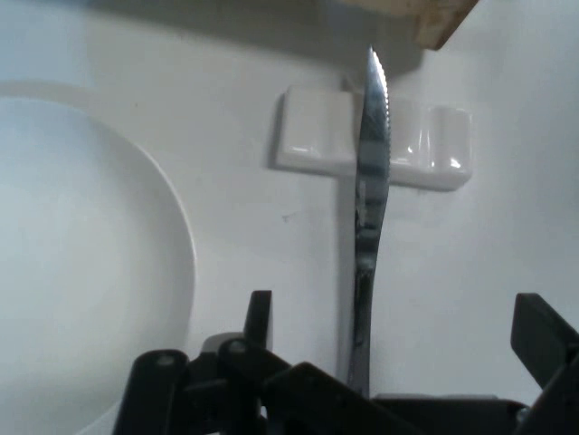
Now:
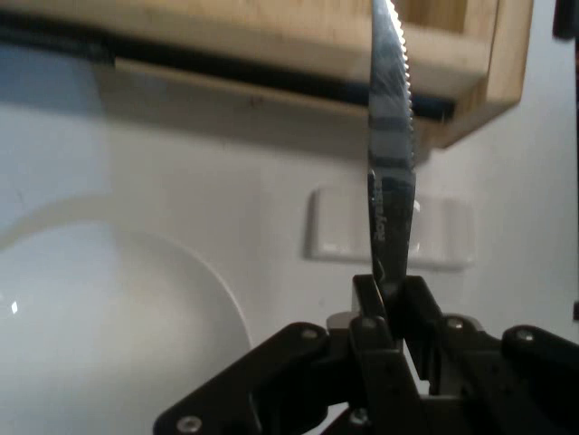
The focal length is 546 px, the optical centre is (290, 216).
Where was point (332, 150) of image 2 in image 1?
[308, 48]
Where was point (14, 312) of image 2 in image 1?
out of view
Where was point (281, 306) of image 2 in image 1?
[239, 221]
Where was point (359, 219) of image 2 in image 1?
[335, 122]
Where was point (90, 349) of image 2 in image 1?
[4, 254]
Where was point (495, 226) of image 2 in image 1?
[494, 143]
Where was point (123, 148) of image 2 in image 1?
[63, 30]
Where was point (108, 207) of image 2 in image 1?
[39, 94]
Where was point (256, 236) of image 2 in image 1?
[213, 140]
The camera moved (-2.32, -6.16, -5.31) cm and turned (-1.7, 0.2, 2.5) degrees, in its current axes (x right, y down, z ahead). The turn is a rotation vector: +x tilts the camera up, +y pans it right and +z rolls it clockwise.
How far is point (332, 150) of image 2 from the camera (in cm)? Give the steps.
Same point in image 1: (308, 48)
Lens distortion: small
Corrected for the turn = (308, 48) rotated by (1.7, -0.2, -2.5) degrees = (298, 30)
Shift in y = 30 - 150 = -120 px
Pixels from centre = 30 - 216 = -186 px
Depth = (focal length × move down - pixels from centre × move ahead) / shift = (546 × (-6.16) - (-186) × (-5.31)) / (-120) = (-3363.36 - 987.66) / (-120) = -4351.02 / (-120) = 36.3 cm
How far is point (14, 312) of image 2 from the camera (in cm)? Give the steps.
Same point in image 1: out of view, so can't triangulate
Estimated depth ≈ 32.3 cm
